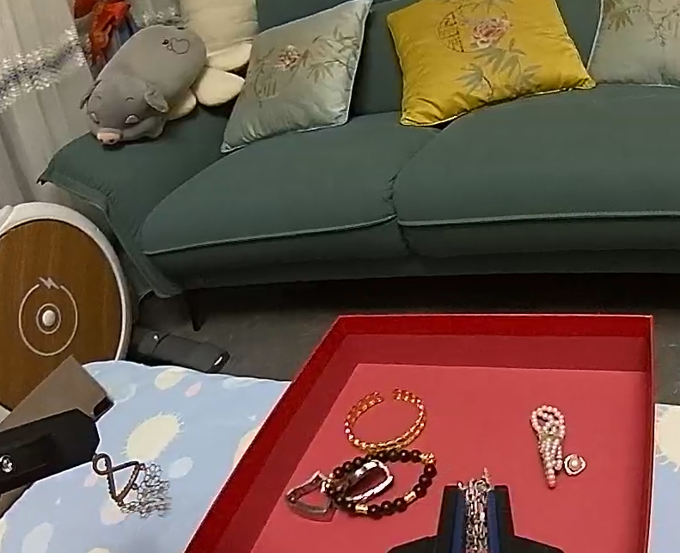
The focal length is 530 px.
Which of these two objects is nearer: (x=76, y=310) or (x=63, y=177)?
(x=76, y=310)

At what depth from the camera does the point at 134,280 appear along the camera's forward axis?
1394 mm

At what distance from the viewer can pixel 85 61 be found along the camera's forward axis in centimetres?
148.7

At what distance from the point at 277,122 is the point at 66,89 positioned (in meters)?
0.760

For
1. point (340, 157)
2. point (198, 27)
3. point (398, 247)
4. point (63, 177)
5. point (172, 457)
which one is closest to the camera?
point (172, 457)

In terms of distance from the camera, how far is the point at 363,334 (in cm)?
42.1

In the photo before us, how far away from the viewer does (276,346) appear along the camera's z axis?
1.274 meters

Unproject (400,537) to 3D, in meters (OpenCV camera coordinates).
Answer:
(0.030, 0.151, 0.281)

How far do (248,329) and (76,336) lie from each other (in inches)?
18.26

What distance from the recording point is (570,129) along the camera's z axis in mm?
826

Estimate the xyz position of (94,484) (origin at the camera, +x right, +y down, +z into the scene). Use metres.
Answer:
(-0.239, 0.176, 0.429)

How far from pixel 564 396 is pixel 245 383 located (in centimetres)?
28.4

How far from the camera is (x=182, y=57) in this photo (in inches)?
53.54

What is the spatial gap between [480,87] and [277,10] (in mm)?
888

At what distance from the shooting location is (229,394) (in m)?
0.470

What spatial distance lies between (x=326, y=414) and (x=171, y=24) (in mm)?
1490

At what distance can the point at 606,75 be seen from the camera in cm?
99.5

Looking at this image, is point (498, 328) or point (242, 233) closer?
point (498, 328)

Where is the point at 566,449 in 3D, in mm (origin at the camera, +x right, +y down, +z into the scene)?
(137, 105, 291)

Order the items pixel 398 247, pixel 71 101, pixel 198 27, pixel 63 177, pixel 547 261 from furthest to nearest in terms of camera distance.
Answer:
pixel 198 27 > pixel 71 101 > pixel 63 177 > pixel 398 247 > pixel 547 261

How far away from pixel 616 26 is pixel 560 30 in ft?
0.429

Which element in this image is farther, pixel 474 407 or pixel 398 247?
pixel 398 247

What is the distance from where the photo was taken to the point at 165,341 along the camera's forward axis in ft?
4.469
